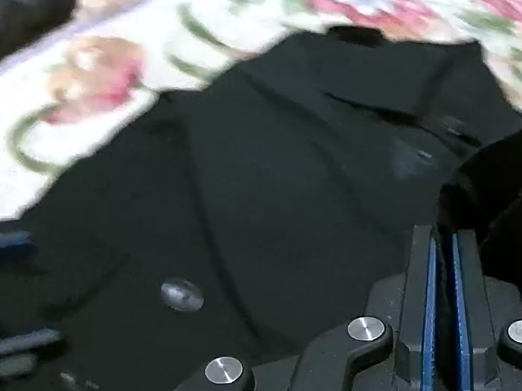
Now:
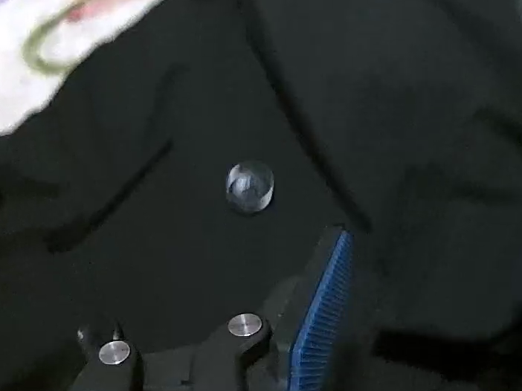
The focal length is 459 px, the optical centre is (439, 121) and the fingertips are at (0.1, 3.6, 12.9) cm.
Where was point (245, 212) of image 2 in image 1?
[180, 312]
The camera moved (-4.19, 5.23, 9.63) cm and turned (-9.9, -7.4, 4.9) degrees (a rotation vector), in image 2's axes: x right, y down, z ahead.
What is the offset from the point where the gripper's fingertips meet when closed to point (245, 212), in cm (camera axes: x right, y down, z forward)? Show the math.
Same point in image 1: (180, 312)
Lens distortion: too large to triangulate
Estimated depth ≈ 18.8 cm
Right of the camera ≈ -8.6 cm
Down from the camera ≈ 4.1 cm
From the fingertips = (right, down, depth) - fingertips = (-8.6, 4.1, 18.8) - (0.1, 3.6, 12.9) = (-8.7, 0.5, 5.9) cm
Between the fingers? no
